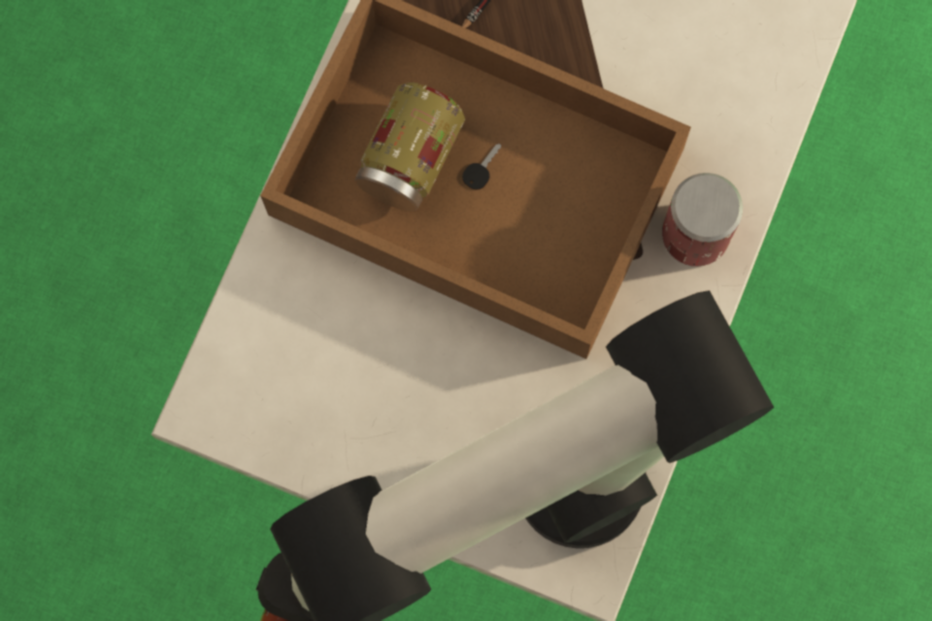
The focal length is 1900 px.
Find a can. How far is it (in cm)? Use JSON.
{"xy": [702, 219], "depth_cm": 194.7}
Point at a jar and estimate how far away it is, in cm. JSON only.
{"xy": [410, 146], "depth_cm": 199.6}
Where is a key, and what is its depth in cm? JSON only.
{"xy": [479, 172], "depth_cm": 206.9}
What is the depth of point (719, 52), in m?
2.105
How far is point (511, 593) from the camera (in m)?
2.807
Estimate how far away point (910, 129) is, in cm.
296.6
